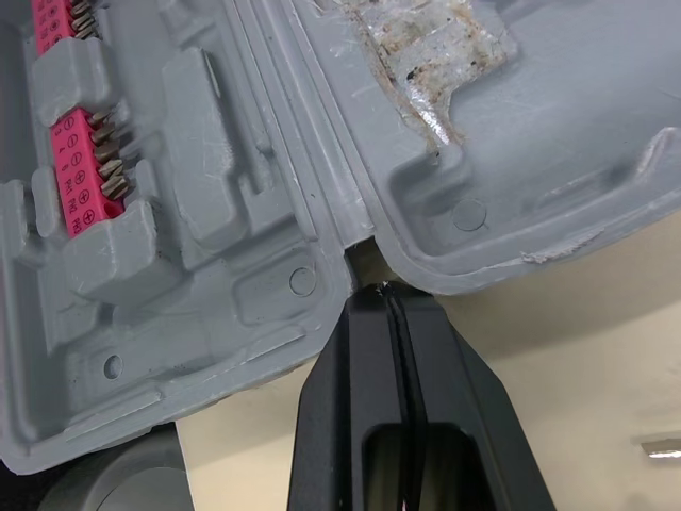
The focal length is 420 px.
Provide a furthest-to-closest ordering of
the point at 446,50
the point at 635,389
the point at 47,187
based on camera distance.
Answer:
the point at 47,187, the point at 446,50, the point at 635,389

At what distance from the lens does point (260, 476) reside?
109 millimetres

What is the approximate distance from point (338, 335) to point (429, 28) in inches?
3.44

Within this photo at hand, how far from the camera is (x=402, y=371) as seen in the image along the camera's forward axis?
0.218 feet

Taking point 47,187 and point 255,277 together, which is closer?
point 255,277

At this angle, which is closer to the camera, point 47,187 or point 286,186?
point 286,186

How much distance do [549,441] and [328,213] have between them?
6.9cm

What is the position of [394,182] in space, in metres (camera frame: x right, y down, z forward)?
(0.012, -0.016, 0.096)

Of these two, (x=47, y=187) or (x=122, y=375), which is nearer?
(x=122, y=375)

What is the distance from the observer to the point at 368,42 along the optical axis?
10.7 centimetres

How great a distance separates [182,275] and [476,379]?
8.9 cm

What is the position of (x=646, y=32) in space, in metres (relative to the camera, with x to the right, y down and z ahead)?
(0.068, -0.050, 0.094)

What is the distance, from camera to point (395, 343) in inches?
2.80

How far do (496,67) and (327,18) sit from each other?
4.6 centimetres

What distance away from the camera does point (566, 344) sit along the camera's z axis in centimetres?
9.1

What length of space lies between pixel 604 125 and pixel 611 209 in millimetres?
30

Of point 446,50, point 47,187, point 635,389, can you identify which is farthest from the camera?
point 47,187

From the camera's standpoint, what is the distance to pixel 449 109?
0.106 meters

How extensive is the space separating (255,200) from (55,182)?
0.260ft

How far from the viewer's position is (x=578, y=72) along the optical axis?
0.097 m

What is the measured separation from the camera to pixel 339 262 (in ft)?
0.304

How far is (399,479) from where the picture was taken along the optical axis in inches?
2.47

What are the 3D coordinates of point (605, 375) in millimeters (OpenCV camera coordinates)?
(55, 26, 87)
